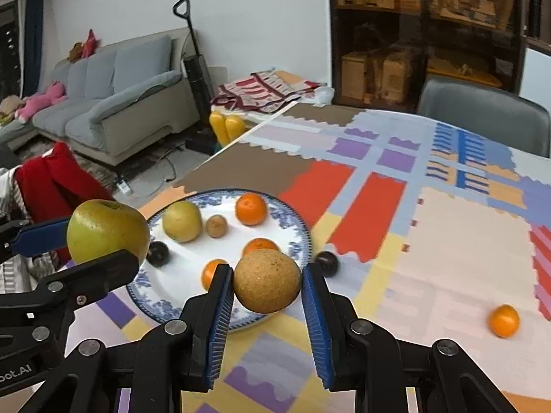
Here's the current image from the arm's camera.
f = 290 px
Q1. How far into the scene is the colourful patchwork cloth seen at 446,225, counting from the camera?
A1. 13.1 inches

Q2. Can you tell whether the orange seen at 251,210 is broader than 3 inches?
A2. nope

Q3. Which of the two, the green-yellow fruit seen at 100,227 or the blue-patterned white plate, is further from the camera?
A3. the blue-patterned white plate

